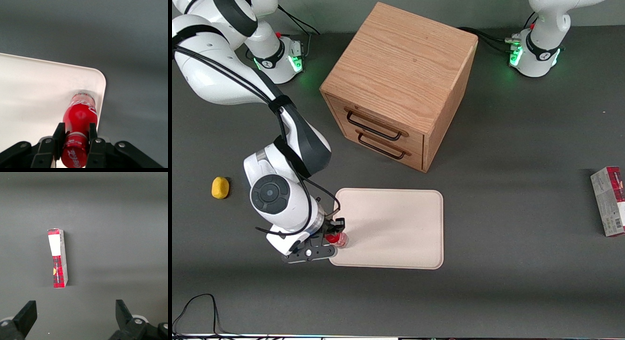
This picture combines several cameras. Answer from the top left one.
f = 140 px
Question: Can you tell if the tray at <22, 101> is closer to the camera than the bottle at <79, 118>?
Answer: no

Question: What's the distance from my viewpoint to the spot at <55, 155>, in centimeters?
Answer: around 11.0 cm

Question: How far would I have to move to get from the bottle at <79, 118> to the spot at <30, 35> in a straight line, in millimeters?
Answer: around 249 mm

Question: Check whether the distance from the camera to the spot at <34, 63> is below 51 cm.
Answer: yes

